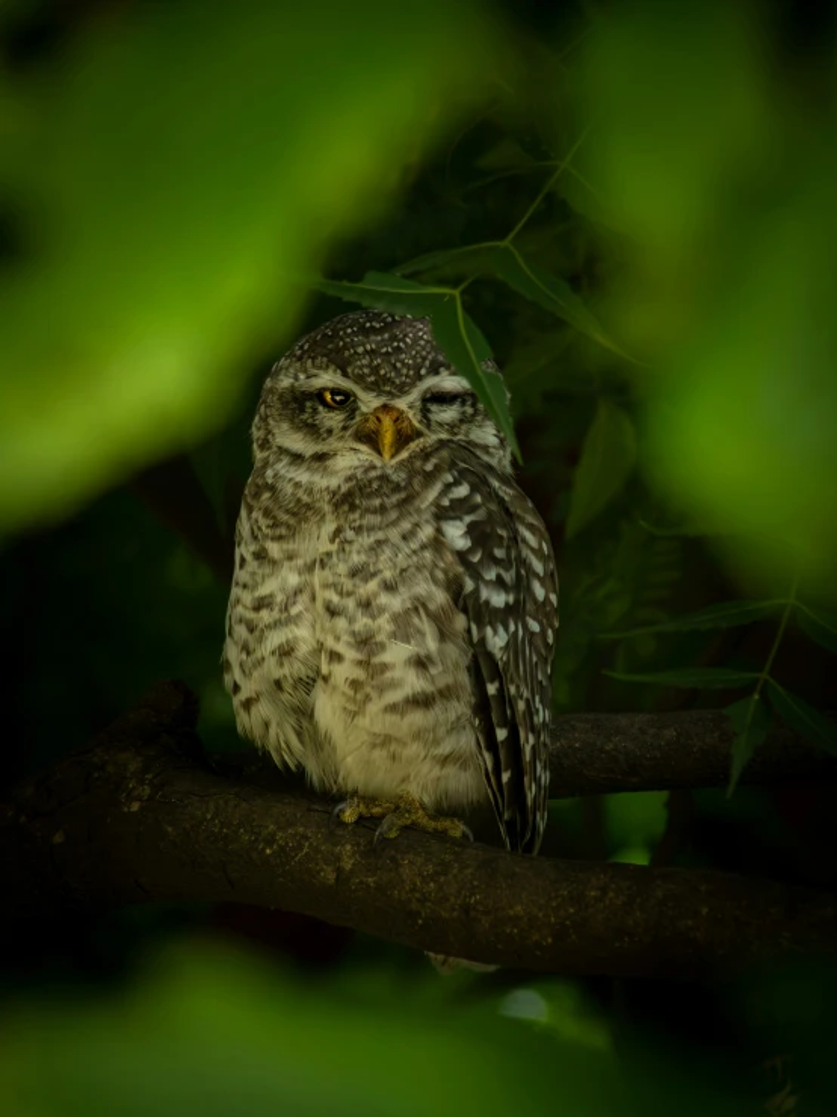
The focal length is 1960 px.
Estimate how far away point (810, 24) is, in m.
0.278
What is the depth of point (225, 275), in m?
0.267
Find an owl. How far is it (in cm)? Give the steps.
Location: (392, 588)
Edges: (342, 316), (437, 829)
Span in the image = √((437 - 342)² + (829 - 316)²) = 522 px
Real span ≈ 16.5 cm
Distance = focal length · real span / span in the image = 1960 · 16.5 / 522 = 62.0 cm
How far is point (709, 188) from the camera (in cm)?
27.2
